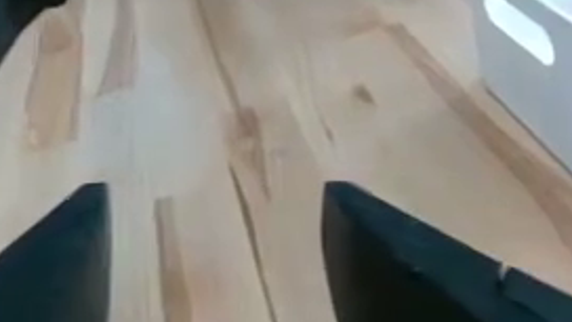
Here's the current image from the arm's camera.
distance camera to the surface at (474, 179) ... 13.0 in
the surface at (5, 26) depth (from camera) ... 9.0 in
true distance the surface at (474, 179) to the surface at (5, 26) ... 8.5 in
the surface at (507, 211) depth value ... 12.2 in
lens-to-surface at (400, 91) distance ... 15.6 in
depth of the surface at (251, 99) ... 16.4 in
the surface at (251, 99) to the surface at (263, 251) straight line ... 5.0 in
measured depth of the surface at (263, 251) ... 12.4 in
